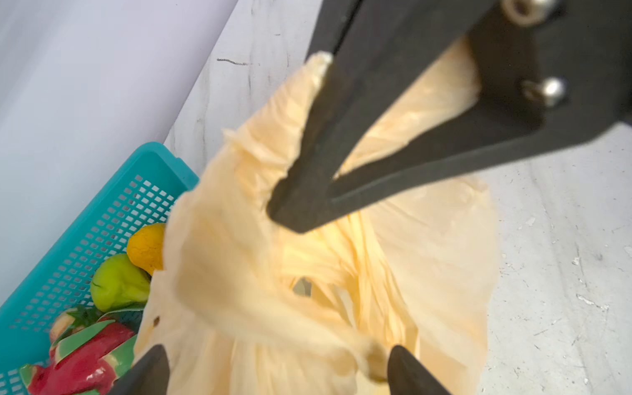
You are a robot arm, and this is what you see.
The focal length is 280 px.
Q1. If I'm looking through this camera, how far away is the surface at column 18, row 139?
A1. about 30.0cm

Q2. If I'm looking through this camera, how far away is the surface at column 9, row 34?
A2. about 27.3cm

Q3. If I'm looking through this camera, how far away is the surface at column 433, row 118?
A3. about 7.6cm

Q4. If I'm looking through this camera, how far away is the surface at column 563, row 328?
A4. about 28.8cm

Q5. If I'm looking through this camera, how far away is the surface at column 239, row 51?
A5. about 49.6cm

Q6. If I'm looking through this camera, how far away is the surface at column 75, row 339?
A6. about 28.6cm

